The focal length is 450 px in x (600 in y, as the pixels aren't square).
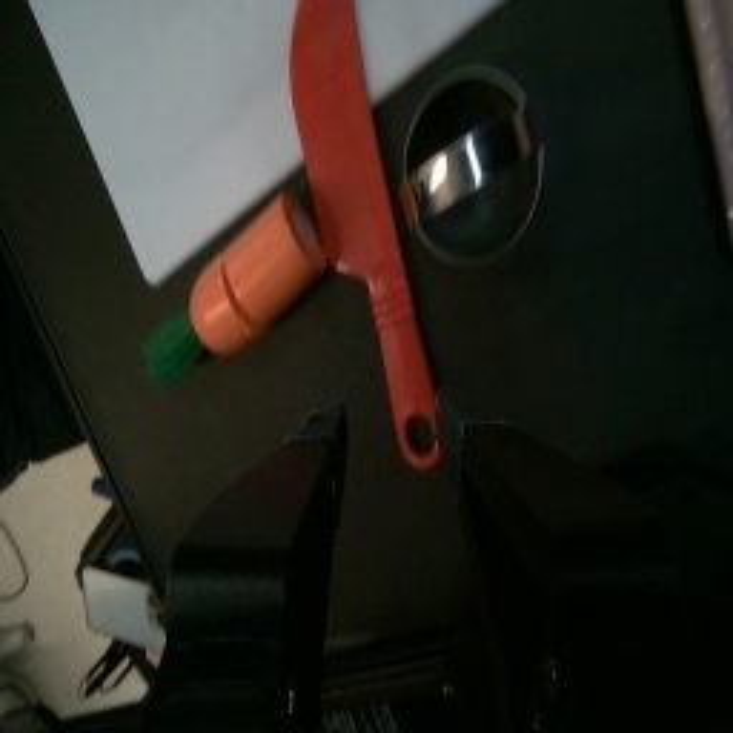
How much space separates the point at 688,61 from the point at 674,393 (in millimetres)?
101

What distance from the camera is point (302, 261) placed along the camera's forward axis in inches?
8.25

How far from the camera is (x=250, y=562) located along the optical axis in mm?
72

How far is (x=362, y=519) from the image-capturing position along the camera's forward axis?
0.872 ft

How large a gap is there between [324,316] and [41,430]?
1.777 feet

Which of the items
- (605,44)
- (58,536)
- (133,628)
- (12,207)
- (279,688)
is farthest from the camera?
(58,536)

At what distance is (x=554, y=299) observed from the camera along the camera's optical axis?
20.4 centimetres

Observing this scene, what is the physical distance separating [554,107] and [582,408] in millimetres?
102

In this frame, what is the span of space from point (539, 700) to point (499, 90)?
154mm

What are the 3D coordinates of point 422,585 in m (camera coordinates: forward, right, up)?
(0.263, 0.031, -0.096)

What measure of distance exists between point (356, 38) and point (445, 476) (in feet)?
0.552

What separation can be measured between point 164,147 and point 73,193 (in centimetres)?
7.8

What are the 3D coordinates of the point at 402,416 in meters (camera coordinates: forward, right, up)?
(0.234, 0.017, -0.019)

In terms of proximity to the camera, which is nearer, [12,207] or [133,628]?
[12,207]

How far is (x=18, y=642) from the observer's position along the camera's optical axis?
3.787 ft

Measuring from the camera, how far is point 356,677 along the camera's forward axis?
0.284m

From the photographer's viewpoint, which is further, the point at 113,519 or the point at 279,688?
the point at 113,519

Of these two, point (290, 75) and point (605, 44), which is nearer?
point (605, 44)

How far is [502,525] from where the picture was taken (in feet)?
0.307

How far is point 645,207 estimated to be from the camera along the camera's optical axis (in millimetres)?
185

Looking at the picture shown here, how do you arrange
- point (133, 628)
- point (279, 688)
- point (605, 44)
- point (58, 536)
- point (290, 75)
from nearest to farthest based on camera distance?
point (279, 688) → point (605, 44) → point (290, 75) → point (133, 628) → point (58, 536)

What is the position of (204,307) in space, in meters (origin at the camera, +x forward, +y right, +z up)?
(0.224, -0.083, 0.022)

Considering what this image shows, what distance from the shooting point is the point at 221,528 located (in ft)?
0.261
